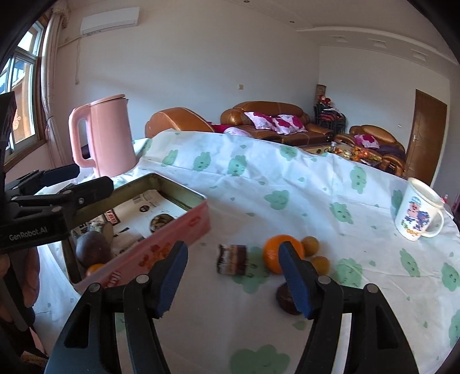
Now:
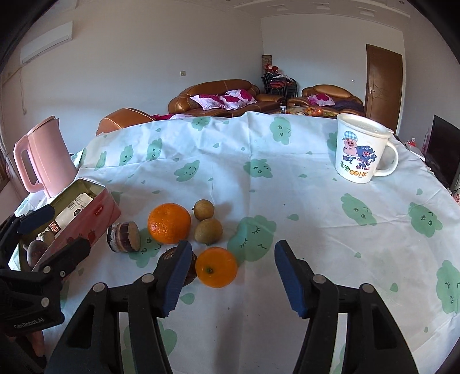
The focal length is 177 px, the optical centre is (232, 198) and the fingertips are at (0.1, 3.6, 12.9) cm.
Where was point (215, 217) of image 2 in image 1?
[319, 254]
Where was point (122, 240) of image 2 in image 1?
[236, 264]
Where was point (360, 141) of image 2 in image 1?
[422, 207]
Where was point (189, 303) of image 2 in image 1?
[301, 329]
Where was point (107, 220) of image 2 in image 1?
[197, 232]
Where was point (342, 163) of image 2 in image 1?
[402, 221]
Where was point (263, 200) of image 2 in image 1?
[351, 245]
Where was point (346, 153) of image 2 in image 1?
[409, 214]
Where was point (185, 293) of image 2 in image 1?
[298, 320]
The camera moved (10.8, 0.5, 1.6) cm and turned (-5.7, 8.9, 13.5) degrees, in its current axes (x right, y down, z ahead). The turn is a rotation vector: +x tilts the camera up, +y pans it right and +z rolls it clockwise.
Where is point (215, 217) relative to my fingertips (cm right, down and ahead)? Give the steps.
Match in image 1: (319, 254)
Lens distortion: too large to triangulate
Depth ~ 20.7 cm
Right of the camera = (x - centre x) * depth / focal length = (215 - 232) * 20.7 / 177 = -2.0 cm
Down from the camera = (y - centre y) * depth / focal length = (217 - 198) * 20.7 / 177 = 2.2 cm
Offset = (right, down, depth) - fingertips = (-2.0, 2.2, 20.7) - (0.1, 3.6, 12.9) = (-2.1, -1.4, 7.8) cm
Is that point where the fingertips would close? no
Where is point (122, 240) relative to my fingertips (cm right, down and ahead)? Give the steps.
Match in image 1: (236, 264)
Lens distortion: too large to triangulate
Depth ~ 15.6 cm
Right of the camera ~ -11.5 cm
Down from the camera ~ 4.4 cm
Offset = (right, down, depth) - fingertips = (-11.5, 4.4, 15.6) - (0.1, 3.6, 12.9) = (-11.6, 0.8, 2.7) cm
Is that point where the fingertips would close? no
